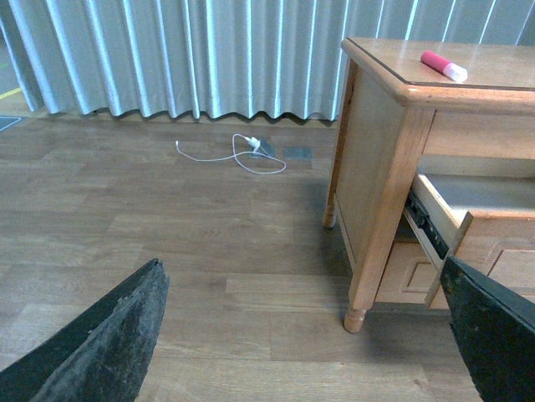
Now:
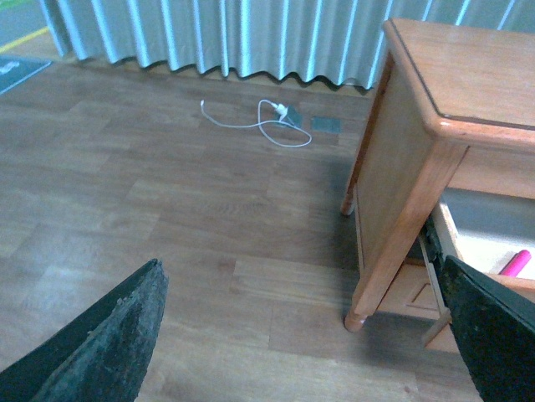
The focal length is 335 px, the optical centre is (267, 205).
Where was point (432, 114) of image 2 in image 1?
[400, 84]
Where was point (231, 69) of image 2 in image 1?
[201, 112]
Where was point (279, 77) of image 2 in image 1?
[249, 116]
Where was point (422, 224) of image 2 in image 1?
[406, 197]
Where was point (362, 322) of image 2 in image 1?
[361, 319]
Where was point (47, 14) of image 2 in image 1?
[18, 73]
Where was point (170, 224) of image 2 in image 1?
[155, 252]
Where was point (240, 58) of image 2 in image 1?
[210, 101]
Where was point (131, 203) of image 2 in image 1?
[113, 236]
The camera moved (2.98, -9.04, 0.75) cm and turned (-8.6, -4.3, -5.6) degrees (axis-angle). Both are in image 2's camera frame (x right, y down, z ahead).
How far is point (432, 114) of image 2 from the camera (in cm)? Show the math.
In image 1: (400, 84)
Lens distortion: small
With the camera's turn undone = (400, 84) rotated by (8.6, 4.3, 5.6) degrees = (456, 34)
Disparity in y = 34 − 114 = -80 px
Pixels from centre = 34 − 205 = -171 px
Depth = (focal length × move down − pixels from centre × move ahead) / disparity = (335 × (-9.04) − (-171) × 0.75) / (-80) = (-3028.4 − (-128.25)) / (-80) = -2900.15 / (-80) = 36.3 cm
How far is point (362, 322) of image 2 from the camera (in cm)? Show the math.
In image 1: (361, 319)
Lens distortion: small
With the camera's turn undone = (361, 319) rotated by (8.6, 4.3, 5.6) degrees = (375, 277)
Disparity in y = 277 − 322 = -45 px
Pixels from centre = 277 − 205 = 72 px
Depth = (focal length × move down − pixels from centre × move ahead) / disparity = (335 × (-9.04) − 72 × 0.75) / (-45) = (-3028.4 − 54) / (-45) = -3082.4 / (-45) = 68.5 cm
